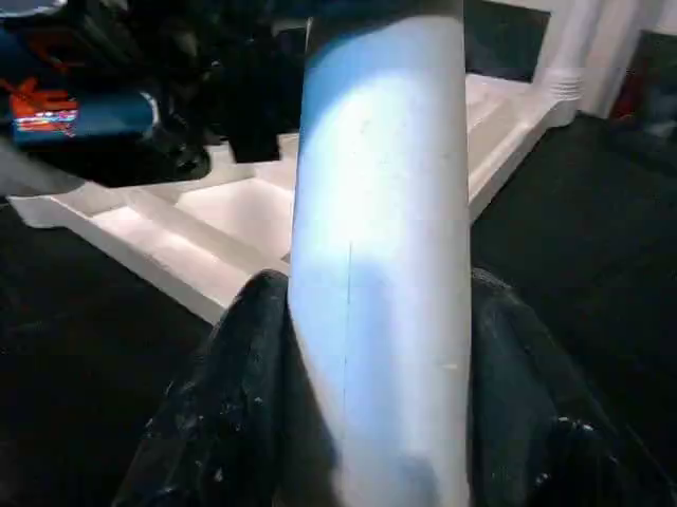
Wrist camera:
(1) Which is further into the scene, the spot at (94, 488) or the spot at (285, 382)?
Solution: The spot at (94, 488)
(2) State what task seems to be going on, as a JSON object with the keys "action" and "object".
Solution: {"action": "gripping", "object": "white tube"}
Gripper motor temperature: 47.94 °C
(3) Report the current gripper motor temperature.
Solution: The gripper motor temperature is 47.94 °C.
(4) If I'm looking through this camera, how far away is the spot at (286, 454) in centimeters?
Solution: 8.4 centimeters
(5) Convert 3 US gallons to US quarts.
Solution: 3 US gallons is equal to 12 US quarts.
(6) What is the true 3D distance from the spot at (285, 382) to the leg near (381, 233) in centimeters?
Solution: 3.6 centimeters
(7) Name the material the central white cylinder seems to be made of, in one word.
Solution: Plastic
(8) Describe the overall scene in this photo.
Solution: A white cylindrical tube stands upright in the middle of the view, between two dark gripper fingers. Behind it, a white frame-like structure with crossbars rests on a dark surface. At the upper left is a dark mechanical-looking object with a blue cylindrical part and bright red-orange markings.
